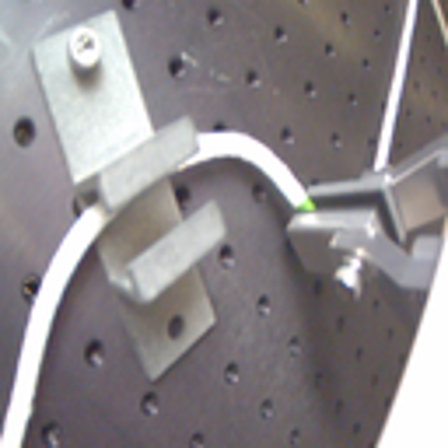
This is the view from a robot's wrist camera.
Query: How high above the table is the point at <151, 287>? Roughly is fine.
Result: Approximately 3cm.
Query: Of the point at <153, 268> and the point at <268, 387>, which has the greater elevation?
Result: The point at <153, 268>.
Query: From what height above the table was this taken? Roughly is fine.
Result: Approximately 11cm.
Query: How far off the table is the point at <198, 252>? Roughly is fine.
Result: Approximately 3cm.
